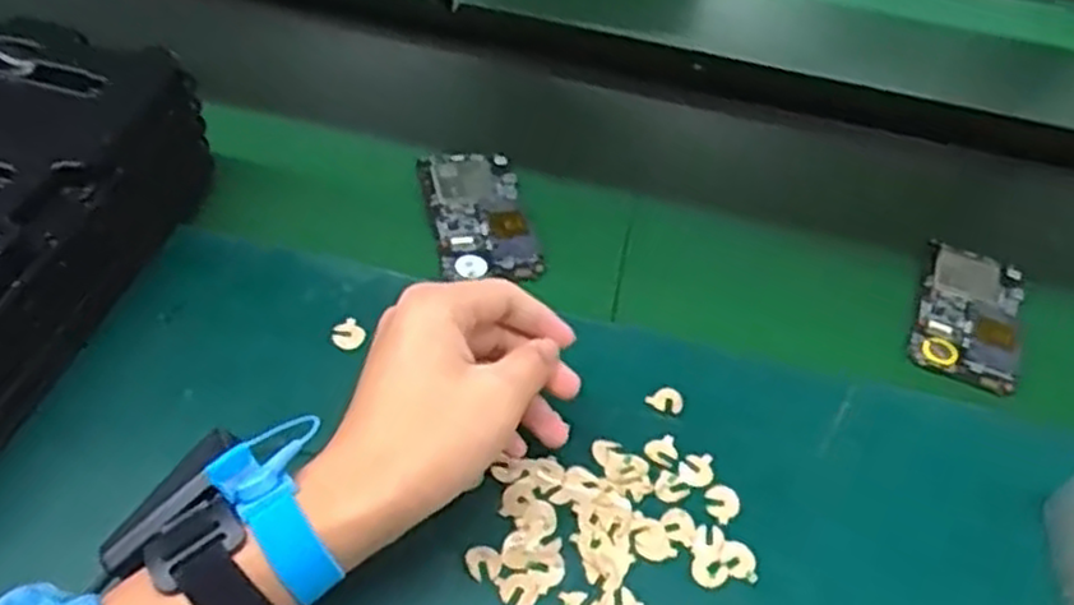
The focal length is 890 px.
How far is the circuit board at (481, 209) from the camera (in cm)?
60.5
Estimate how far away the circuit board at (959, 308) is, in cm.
58.3
